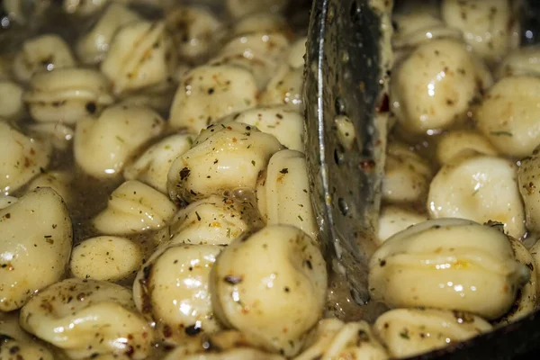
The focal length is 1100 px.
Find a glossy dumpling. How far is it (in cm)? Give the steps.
Position in the image: (448, 269)
Opposite edges: (369, 265), (527, 271)
Span in the image = √((527 - 369)² + (271 - 265)²) = 158 px
True span ≈ 3.4 cm
Depth = focal length · true span / span in the image = 1100 · 3.4 / 158 = 23.7 cm
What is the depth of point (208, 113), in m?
0.305
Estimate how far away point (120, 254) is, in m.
0.267
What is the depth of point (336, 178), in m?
0.247
